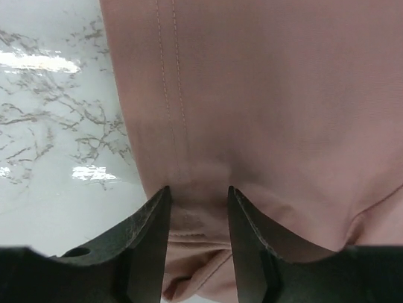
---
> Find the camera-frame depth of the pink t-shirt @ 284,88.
13.0 cm
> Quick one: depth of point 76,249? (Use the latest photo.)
7.7 cm
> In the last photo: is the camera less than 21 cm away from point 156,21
Yes
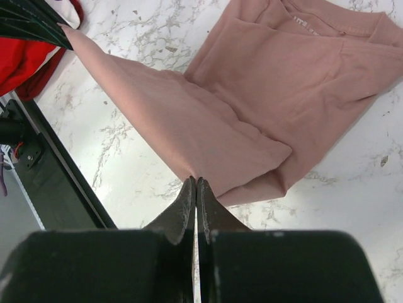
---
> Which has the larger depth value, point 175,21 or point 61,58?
Point 61,58
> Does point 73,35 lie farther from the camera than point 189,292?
Yes
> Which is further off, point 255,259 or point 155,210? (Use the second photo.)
Point 155,210
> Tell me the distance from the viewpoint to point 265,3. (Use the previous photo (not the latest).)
11.1 cm
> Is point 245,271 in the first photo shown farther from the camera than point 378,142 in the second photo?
No
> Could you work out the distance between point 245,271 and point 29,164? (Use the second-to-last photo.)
10.2 cm
